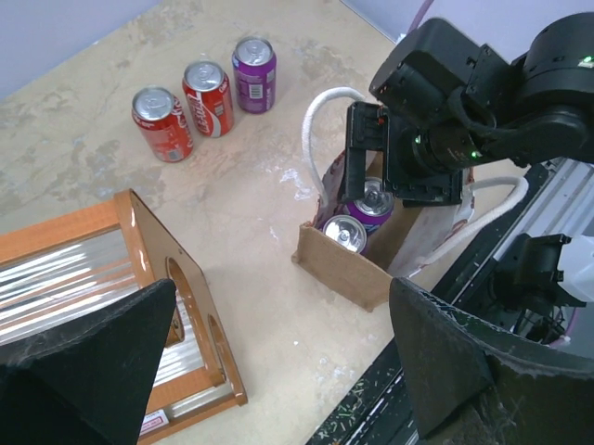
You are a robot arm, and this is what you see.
Operator: Checking alignment with the purple soda can @ (254, 57): does the arm go left or right?
Robot: Left.
Operator: Quick check: fingertips to the purple soda can @ (254, 57), along the approach axis, how far in inches? No need to be exact.
Robot: Roughly 17 in.
